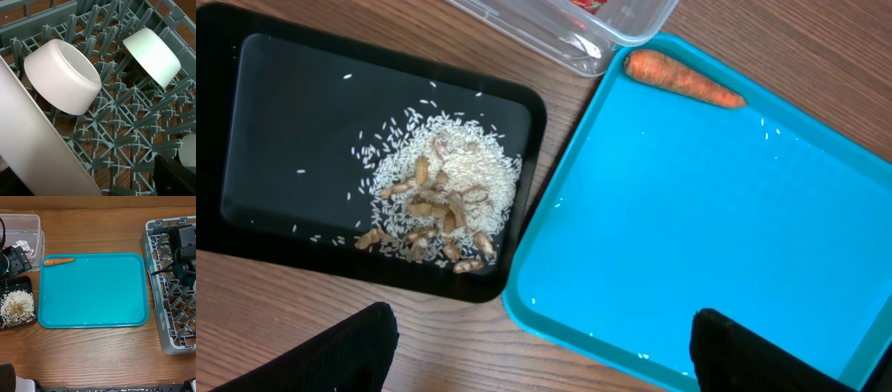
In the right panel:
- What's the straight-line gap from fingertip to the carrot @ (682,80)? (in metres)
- The carrot @ (682,80) is 0.276 m away.
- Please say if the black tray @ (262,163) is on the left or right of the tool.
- Left, judging by the image.
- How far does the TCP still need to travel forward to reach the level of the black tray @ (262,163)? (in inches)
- 8.4 in along the approach axis.
